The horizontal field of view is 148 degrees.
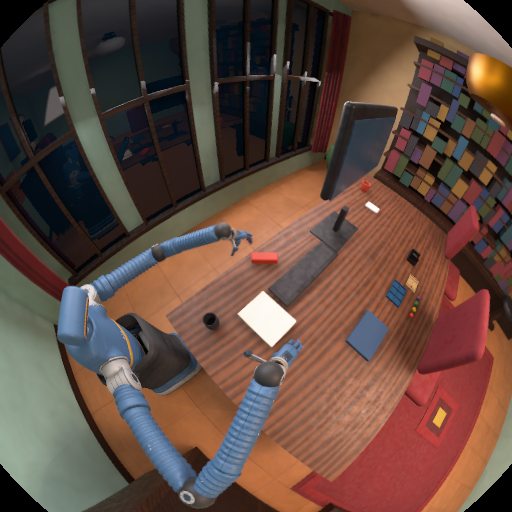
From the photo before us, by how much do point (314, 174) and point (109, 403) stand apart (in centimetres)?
437.9

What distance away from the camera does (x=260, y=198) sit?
2.81 m

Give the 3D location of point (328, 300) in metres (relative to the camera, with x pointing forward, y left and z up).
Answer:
(1.143, -0.445, -0.273)

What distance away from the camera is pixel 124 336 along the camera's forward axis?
79.6 centimetres

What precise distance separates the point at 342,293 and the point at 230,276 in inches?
28.38

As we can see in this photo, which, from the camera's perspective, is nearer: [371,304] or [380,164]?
[371,304]

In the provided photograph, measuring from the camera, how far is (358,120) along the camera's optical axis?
1.881 ft

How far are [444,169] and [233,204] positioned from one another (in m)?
3.10

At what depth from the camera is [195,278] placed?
2.06 meters

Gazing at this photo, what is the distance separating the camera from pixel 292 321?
103.1cm

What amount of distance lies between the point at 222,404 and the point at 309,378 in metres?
0.97

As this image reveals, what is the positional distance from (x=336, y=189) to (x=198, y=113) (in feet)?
4.91

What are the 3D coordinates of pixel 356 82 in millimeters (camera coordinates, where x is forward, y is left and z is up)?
(2088, -1664, 2873)

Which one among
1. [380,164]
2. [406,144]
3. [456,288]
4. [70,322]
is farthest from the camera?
[380,164]

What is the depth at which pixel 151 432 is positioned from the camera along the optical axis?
0.40m

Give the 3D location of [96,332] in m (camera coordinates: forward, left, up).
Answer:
(0.577, 0.643, -0.309)

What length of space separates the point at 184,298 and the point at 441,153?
3.67 metres

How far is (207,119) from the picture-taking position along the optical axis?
1.58m

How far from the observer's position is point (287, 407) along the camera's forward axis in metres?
0.80

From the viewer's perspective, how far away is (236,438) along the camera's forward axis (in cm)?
35.7

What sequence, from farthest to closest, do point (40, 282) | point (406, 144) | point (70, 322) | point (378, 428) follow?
point (406, 144) > point (40, 282) > point (378, 428) > point (70, 322)

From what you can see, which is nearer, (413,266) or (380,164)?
(413,266)

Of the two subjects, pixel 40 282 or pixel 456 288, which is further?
pixel 456 288
